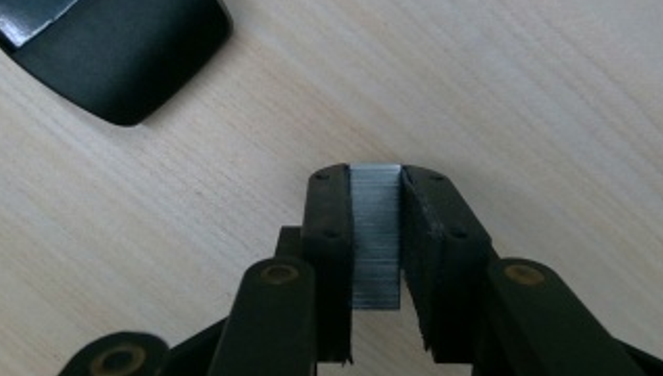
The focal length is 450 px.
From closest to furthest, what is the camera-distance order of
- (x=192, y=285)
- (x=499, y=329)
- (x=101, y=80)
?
(x=499, y=329) < (x=101, y=80) < (x=192, y=285)

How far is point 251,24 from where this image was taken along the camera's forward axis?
114 mm

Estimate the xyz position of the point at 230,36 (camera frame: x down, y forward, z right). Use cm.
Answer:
(-3.8, 11.4, -2.6)

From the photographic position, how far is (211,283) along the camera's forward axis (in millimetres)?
124

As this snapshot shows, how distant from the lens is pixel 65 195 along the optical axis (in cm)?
12.3

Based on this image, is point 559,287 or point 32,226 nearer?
point 559,287

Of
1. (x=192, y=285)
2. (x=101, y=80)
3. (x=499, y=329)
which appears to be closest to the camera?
(x=499, y=329)

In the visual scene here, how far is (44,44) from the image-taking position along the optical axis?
0.330 ft

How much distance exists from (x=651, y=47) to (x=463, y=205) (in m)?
0.073

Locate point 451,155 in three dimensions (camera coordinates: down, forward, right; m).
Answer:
(-0.008, 0.115, 0.031)

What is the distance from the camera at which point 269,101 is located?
0.381ft

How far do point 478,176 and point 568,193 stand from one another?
23 millimetres

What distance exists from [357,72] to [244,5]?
3.3 cm

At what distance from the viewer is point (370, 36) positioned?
0.369 ft

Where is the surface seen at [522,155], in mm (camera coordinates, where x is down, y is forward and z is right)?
(-8, 114, 49)

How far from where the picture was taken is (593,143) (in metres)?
0.113

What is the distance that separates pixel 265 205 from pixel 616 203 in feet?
0.296

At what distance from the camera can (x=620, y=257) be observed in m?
0.117

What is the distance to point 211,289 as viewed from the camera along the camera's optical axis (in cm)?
12.4

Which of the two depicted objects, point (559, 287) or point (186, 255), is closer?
point (559, 287)

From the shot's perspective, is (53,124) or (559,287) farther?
(53,124)

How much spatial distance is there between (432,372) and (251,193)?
0.225ft

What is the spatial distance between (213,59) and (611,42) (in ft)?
0.326
